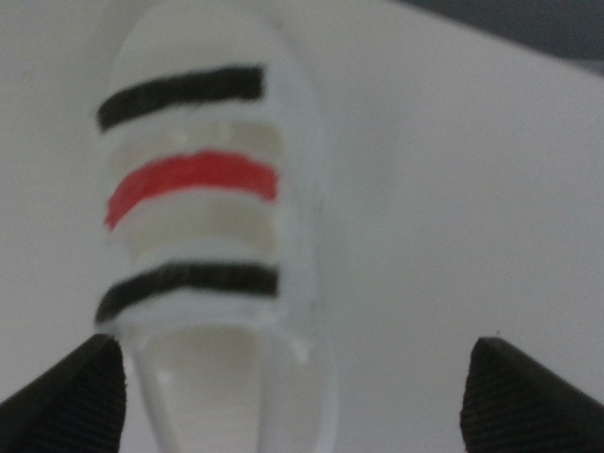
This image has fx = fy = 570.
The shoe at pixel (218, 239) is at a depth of 13.0 centimeters.
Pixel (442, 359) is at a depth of 17.0 centimeters.
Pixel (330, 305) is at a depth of 17.4 centimeters.
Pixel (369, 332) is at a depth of 17.3 centimeters.
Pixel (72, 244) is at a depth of 18.7 centimeters.
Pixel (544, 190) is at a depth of 16.5 centimeters.
